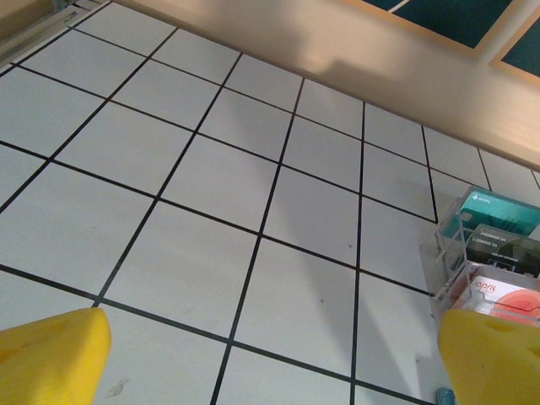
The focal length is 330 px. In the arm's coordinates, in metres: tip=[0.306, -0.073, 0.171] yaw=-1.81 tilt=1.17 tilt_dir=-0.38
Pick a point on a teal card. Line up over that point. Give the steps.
Teal card: pixel (494, 215)
Where the gripper would land: below the image
Gap right in the image ≈ 0.258 m
Gap up in the image ≈ 0.167 m
Image right, in the arm's axes = (cos(yaw), sin(yaw)) = (cos(-1.81), sin(-1.81)) = (-0.237, -0.972)
Image up, in the arm's axes = (-sin(yaw), cos(yaw)) = (0.972, -0.237)
Move = gap right · image right + gap up · image up = 0.258 · (-0.237, -0.972) + 0.167 · (0.972, -0.237) = (0.101, -0.290) m
New position = tip + move = (0.306, -0.073) + (0.101, -0.290) = (0.407, -0.363) m
Length of the move = √(0.101² + (-0.290)²) = 0.307 m
Lined up already (within 0.02 m)? 0.307 ≥ 0.02, so no
